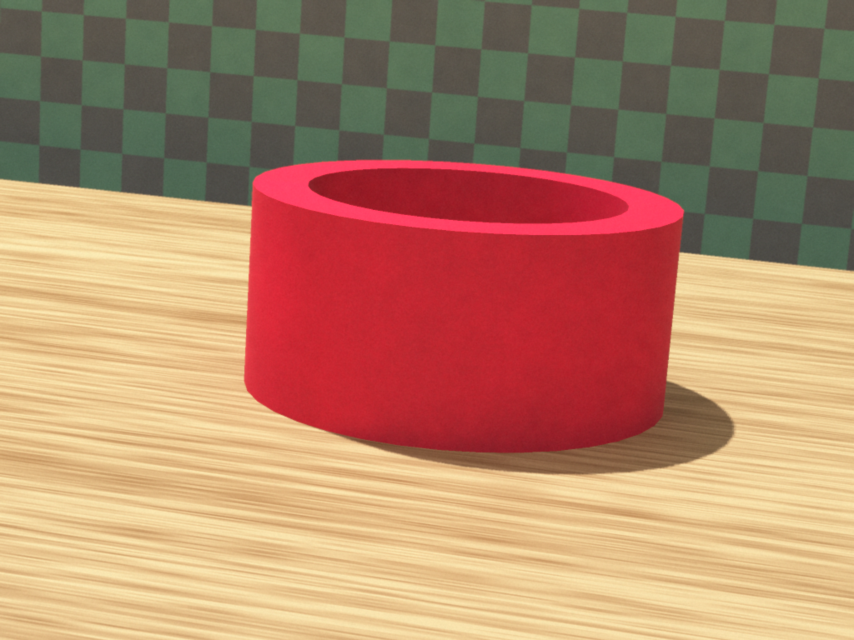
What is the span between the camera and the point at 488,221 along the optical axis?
0.465 meters

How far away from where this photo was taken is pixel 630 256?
39.2cm

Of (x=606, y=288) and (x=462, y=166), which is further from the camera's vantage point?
(x=462, y=166)

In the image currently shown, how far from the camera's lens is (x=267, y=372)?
409 mm

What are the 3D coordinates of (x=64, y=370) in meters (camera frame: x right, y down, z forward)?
(-0.086, 0.012, 0.430)

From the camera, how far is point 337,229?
38.6 cm

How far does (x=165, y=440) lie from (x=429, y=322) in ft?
0.201

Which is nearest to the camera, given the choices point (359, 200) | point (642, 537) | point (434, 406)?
point (642, 537)

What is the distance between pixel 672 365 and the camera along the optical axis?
1.558ft

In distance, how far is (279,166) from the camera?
78.2cm

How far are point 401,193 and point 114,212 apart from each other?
0.668ft

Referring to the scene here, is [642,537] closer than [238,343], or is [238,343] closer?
[642,537]

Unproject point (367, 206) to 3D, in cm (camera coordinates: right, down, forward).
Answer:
(-1.5, -2.9, 45.6)

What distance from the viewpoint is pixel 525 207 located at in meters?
0.462

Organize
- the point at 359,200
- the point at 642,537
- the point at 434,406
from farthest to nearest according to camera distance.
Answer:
the point at 359,200, the point at 434,406, the point at 642,537

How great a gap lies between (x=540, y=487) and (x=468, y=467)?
0.017 metres

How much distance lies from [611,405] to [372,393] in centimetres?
5.4

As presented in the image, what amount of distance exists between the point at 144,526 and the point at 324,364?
0.075m

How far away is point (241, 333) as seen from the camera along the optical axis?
47.7 centimetres

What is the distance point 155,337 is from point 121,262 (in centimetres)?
9.4

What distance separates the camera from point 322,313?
15.43 inches

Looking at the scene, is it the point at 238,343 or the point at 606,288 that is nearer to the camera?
the point at 606,288

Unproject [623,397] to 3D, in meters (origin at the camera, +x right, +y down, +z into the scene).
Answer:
(0.044, 0.017, 0.401)
